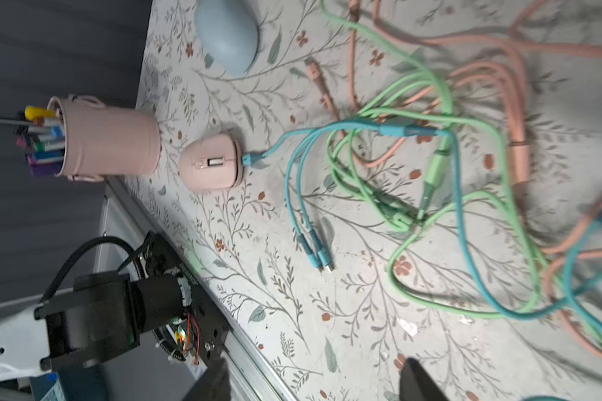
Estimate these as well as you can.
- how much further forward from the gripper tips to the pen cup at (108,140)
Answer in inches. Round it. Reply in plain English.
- About 14 in along the axis.
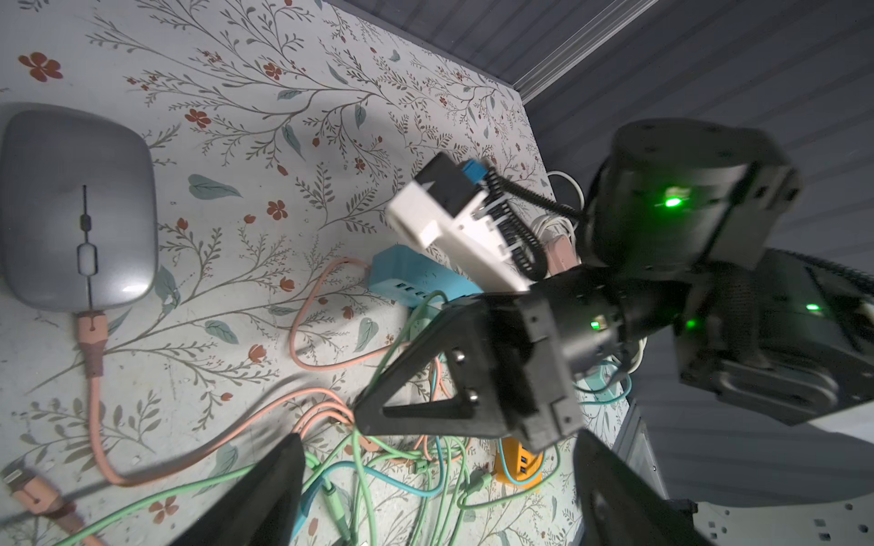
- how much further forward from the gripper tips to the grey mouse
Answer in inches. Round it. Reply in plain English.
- About 4 in along the axis.
